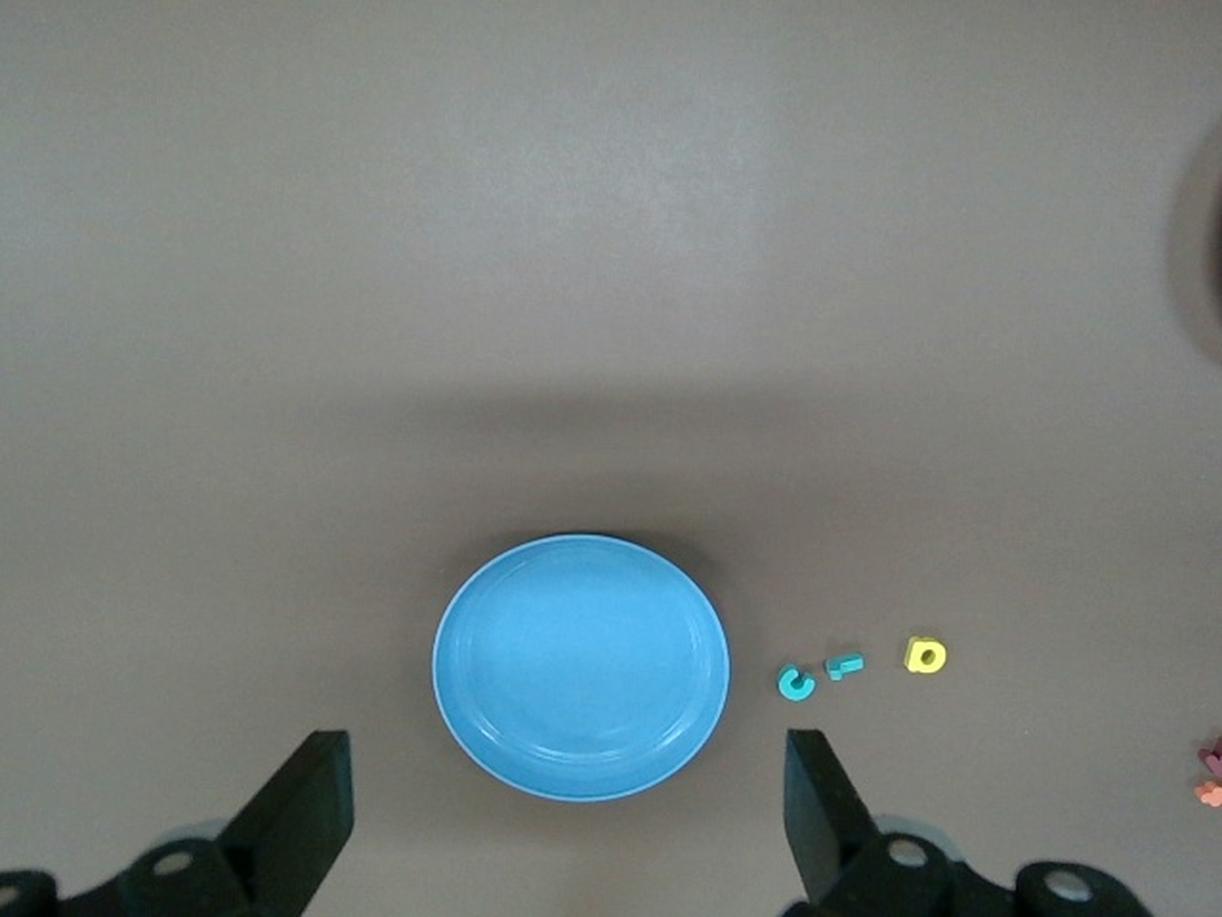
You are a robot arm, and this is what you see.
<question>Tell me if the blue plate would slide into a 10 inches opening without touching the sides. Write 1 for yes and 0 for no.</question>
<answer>1</answer>
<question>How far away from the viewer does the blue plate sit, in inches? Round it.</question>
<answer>20</answer>
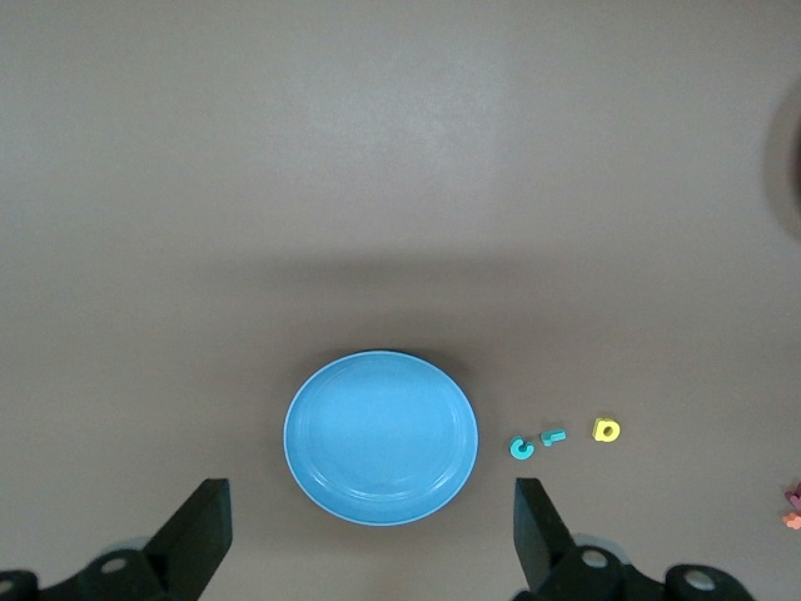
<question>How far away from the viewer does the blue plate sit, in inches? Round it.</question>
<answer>20</answer>
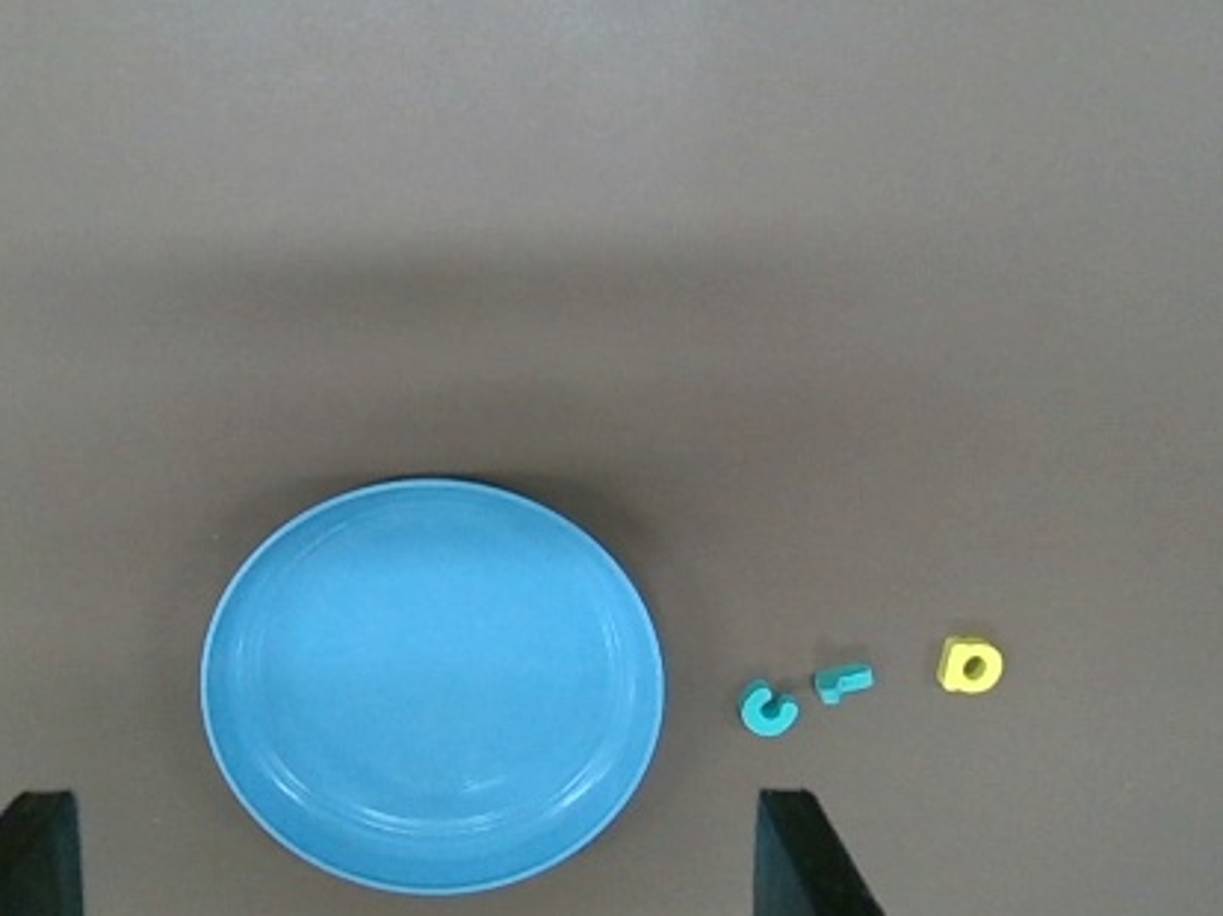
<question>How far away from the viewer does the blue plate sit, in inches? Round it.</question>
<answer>20</answer>
